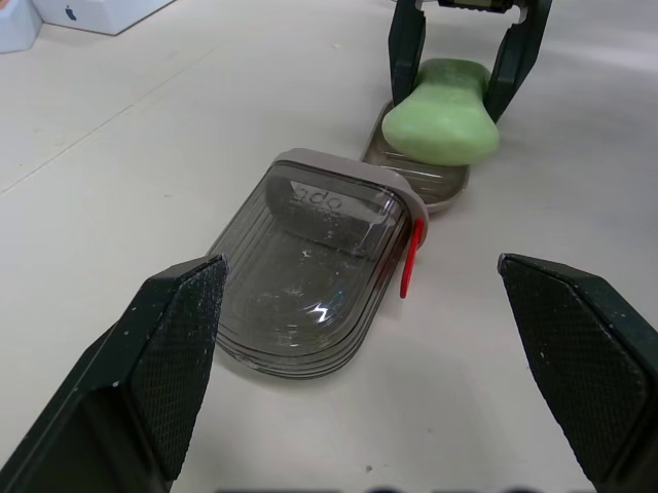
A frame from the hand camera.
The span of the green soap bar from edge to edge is 0.046 m.
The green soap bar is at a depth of 0.190 m.
